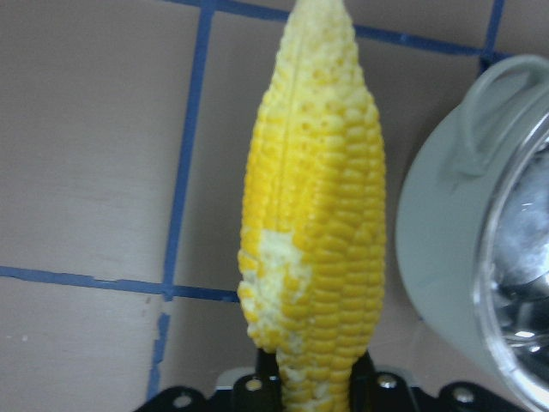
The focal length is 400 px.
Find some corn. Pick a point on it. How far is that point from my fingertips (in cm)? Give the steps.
Where the fingertips would meet: at (307, 350), depth ≈ 16.0 cm
Corn: at (311, 255), depth ≈ 11.4 cm
Ahead = object depth - fingertip depth = 11.4 - 16.0 = -4.6 cm
Right of the fingertips ≈ -0.2 cm
Down from the fingertips ≈ -4.4 cm
Straight-line distance = √(ahead² + right² + down²) = √((-4.6)² + (-0.2)² + (-4.4)²) = 6.4 cm
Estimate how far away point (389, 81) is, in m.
0.34
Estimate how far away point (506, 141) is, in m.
0.23
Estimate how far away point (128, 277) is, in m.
0.34
